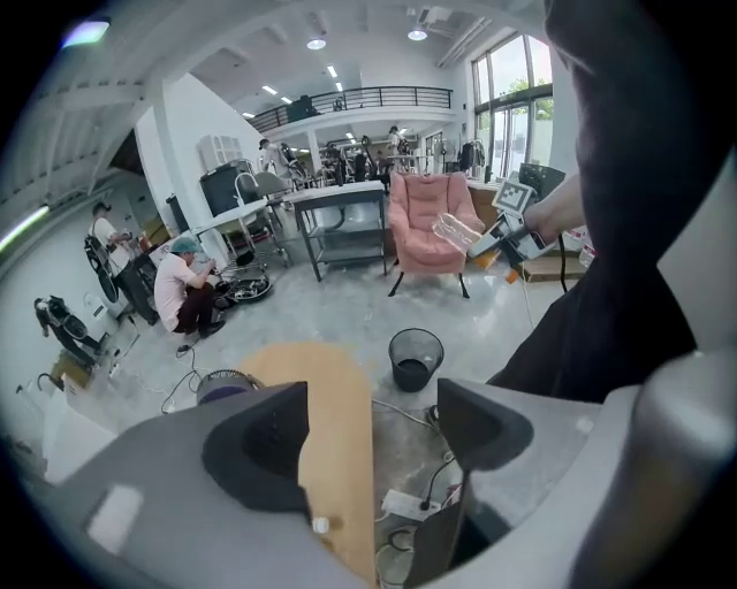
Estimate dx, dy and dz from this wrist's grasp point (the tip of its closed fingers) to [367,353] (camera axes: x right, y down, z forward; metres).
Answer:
(-0.030, 0.284, 0.891)

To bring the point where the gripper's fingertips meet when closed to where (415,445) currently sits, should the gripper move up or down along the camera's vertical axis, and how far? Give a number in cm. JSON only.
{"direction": "down", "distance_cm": 60.6}

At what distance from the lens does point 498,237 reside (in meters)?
0.313

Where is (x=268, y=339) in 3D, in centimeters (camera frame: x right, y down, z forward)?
(-74.3, 31.2, 113.2)

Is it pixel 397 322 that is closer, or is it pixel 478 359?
pixel 478 359

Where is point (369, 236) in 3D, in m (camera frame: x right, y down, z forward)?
(-0.027, -0.639, 1.767)

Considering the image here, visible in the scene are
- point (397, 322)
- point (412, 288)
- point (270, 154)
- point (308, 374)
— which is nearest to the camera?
point (308, 374)

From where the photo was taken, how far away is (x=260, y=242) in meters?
1.922

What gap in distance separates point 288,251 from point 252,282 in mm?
552

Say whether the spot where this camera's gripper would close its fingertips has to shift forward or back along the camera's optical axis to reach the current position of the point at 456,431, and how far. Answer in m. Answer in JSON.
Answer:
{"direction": "back", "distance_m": 0.044}

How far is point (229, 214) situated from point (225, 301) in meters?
0.842

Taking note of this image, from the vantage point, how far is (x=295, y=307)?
1364 mm

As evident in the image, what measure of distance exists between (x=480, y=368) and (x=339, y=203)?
4.734 feet

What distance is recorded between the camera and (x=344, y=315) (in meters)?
1.251

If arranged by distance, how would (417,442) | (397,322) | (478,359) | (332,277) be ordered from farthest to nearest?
(332,277) → (397,322) → (478,359) → (417,442)

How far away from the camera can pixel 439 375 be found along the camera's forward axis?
33.55 inches

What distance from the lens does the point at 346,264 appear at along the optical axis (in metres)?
1.810

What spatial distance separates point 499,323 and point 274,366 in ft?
4.312

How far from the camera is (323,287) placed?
1.538 m

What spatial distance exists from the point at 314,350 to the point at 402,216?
3.370 feet

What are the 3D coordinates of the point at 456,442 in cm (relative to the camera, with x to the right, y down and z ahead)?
(4.1, 7.0, 6.4)

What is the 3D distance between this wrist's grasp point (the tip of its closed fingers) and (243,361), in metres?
0.616

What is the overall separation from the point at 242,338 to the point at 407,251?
139.5 centimetres

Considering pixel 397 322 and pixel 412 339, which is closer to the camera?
pixel 412 339

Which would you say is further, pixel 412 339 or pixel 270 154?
pixel 270 154

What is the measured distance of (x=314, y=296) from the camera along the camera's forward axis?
1455 millimetres

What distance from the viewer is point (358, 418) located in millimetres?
365
